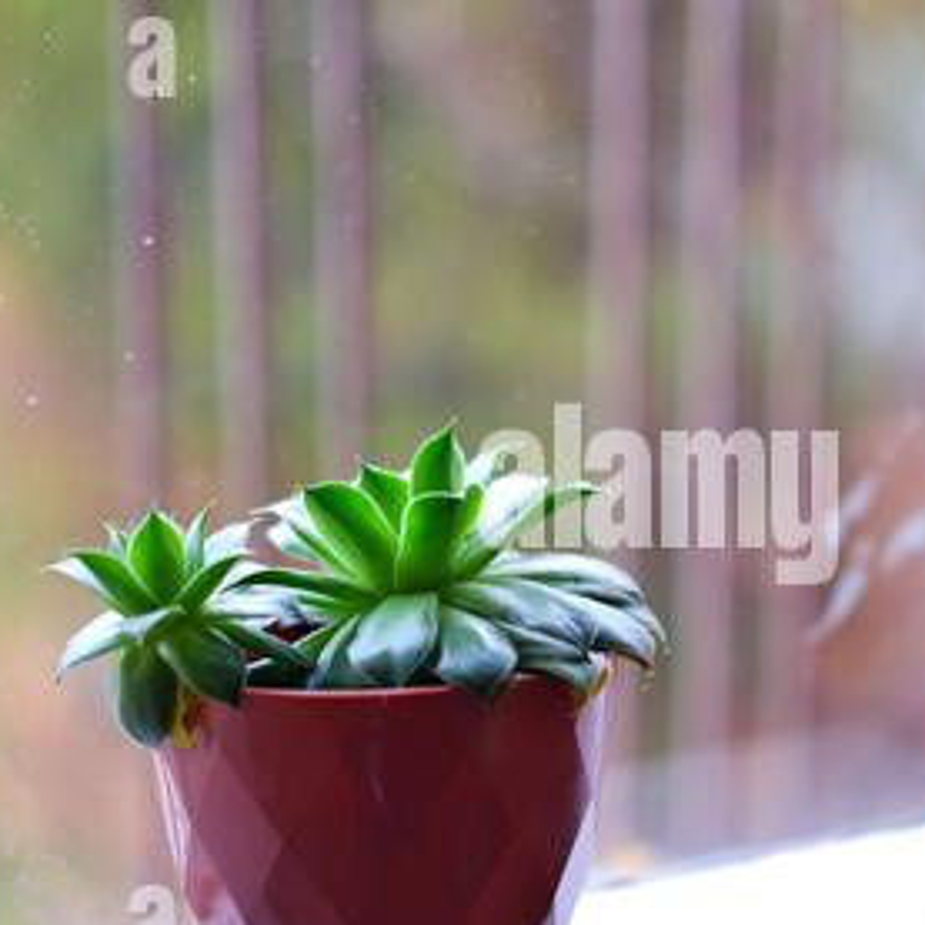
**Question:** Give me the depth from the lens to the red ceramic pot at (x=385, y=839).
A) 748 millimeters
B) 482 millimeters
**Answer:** A

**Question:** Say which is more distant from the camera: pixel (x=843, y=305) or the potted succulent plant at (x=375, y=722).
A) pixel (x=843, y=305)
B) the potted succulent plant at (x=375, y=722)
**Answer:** A

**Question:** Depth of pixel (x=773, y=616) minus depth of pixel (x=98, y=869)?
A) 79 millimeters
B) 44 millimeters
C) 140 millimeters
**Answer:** C

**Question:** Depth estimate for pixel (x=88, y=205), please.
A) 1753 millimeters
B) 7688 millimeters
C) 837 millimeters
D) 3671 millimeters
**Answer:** C

